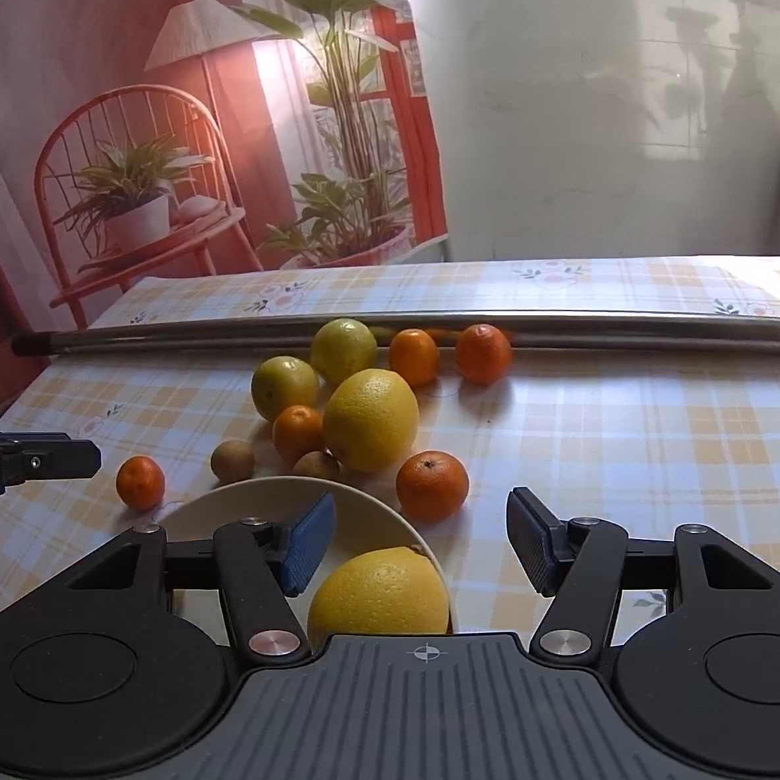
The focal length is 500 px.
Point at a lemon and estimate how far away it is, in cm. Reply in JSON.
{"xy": [371, 414], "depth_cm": 27.0}
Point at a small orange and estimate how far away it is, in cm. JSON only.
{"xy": [412, 351], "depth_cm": 33.6}
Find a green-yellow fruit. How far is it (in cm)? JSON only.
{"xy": [283, 381], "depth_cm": 31.9}
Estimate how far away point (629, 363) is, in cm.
32.9
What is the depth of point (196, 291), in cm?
56.9
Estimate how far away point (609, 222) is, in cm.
134.3
